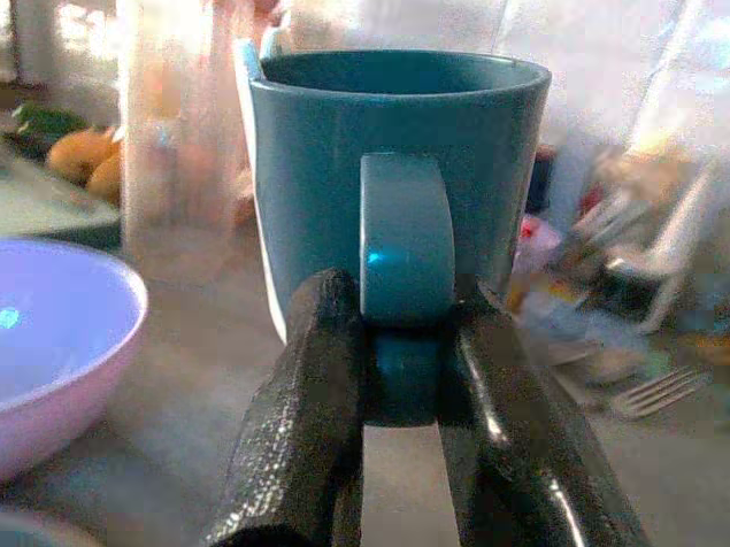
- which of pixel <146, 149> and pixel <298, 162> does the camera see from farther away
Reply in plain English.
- When pixel <146, 149> and pixel <298, 162> are compared by camera distance, the farther is pixel <146, 149>.
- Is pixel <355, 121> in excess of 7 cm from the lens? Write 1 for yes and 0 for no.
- 1
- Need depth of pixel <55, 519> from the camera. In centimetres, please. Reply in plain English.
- The distance between the lens and pixel <55, 519> is 18.8 cm.
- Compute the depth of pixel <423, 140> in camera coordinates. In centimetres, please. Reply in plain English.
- In this image, the depth of pixel <423, 140> is roughly 9.1 cm.
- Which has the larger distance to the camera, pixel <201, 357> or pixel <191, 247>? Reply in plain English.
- In this photo, of pixel <201, 357> and pixel <191, 247>, the more distant one is pixel <191, 247>.
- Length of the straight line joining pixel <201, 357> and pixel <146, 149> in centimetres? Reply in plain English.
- Going straight from pixel <201, 357> to pixel <146, 149> covers 14.7 cm.
